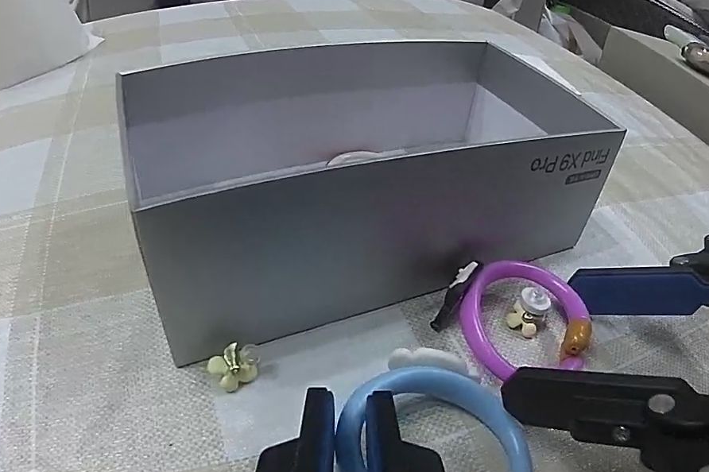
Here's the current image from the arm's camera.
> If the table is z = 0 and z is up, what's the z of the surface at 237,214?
55 mm
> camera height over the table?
131 mm
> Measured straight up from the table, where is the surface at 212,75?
55 mm
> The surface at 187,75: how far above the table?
57 mm
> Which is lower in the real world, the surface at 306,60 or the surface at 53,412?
the surface at 53,412
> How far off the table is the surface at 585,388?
35 mm
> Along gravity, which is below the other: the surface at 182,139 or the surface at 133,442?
the surface at 133,442
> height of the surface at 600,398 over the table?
36 mm
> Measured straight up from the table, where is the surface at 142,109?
46 mm
